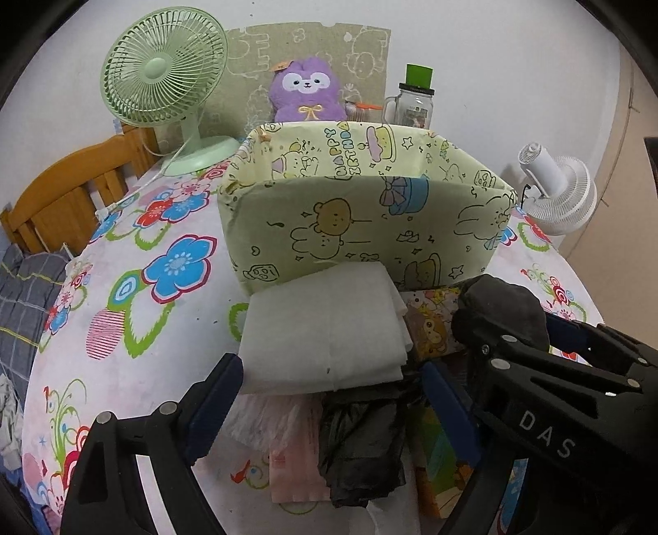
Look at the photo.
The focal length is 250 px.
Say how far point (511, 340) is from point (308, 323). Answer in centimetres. 9.3
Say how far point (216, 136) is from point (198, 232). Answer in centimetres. 35.8
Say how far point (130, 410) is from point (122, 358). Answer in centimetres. 4.8
